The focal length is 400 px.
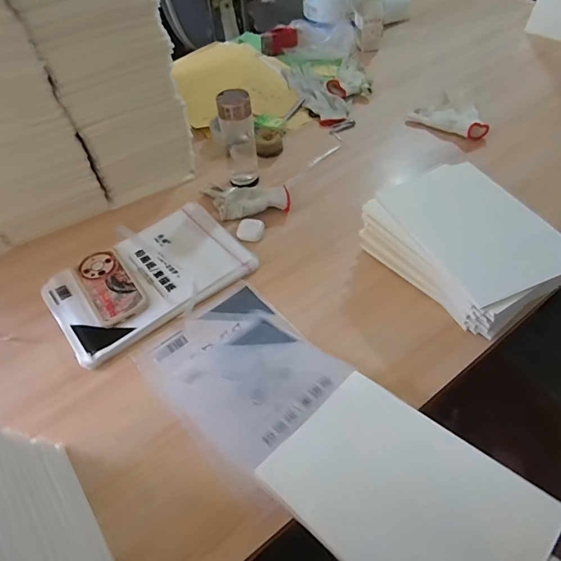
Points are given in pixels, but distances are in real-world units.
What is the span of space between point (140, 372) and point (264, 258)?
0.920 ft

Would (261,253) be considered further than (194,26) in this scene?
No

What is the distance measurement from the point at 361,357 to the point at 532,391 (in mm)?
570

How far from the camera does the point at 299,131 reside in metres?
0.982

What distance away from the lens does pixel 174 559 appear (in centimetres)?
45.0

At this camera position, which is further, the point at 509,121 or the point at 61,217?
the point at 509,121

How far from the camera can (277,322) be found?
2.103ft

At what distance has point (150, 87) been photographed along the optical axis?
0.713 m

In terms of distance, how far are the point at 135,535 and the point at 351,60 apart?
1135 millimetres

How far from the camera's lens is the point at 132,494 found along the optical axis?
498mm

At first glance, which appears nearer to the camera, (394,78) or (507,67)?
(394,78)

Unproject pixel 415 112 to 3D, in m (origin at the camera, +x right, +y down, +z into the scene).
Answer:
(0.324, -0.404, 0.964)

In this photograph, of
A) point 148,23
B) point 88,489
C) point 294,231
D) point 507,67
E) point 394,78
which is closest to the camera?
point 88,489

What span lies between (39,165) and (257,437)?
59.5 centimetres

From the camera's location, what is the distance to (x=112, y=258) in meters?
0.712

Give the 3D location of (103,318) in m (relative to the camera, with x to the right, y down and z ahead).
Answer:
(-0.282, 0.060, 0.639)

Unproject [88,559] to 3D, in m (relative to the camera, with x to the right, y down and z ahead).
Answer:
(-0.189, 0.274, 0.395)

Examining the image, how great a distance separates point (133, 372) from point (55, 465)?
155 millimetres

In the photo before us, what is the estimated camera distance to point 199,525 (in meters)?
0.473

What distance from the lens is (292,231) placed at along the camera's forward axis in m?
0.773

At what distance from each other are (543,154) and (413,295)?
88.8cm

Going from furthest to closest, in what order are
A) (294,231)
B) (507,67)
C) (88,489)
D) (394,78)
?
(507,67), (394,78), (294,231), (88,489)

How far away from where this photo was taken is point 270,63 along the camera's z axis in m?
1.110
